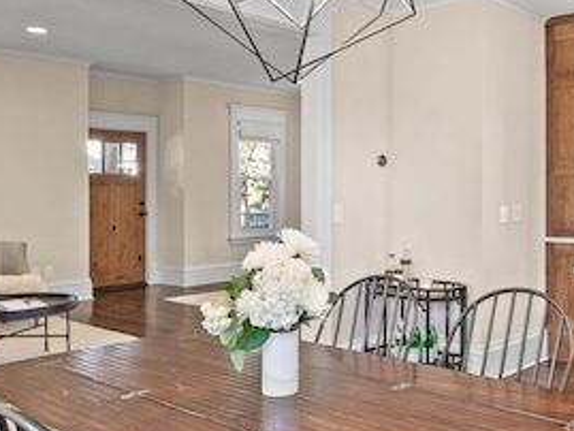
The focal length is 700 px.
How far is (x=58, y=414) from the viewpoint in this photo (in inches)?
75.6

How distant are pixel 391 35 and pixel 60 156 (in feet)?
14.8

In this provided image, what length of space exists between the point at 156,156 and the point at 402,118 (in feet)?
17.2

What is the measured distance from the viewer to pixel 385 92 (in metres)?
4.97

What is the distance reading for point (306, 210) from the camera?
184 inches

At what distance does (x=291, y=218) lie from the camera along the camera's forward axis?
10418 millimetres

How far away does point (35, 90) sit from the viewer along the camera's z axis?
7.96 metres

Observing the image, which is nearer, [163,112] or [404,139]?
[404,139]

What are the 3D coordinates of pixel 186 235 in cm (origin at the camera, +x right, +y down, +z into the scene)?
(-120, 25, 923)

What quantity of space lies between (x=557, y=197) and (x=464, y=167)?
1.06 metres

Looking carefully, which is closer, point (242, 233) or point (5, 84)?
point (5, 84)

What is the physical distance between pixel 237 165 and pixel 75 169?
2.19 m

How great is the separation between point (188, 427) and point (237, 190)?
26.4 ft

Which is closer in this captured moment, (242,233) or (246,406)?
(246,406)

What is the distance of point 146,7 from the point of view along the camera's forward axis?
18.6ft

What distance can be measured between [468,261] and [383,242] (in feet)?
2.21

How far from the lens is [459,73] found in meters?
4.57

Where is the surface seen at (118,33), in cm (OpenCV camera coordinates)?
(-148, -166, 672)

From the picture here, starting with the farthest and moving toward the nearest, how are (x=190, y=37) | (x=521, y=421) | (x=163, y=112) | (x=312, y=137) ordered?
(x=163, y=112) > (x=190, y=37) > (x=312, y=137) > (x=521, y=421)

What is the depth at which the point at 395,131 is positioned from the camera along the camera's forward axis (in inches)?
196

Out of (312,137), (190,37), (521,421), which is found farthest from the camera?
(190,37)

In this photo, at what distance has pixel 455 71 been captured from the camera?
181 inches

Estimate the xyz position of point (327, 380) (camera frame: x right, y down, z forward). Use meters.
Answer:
(0.13, 0.49, 2.10)
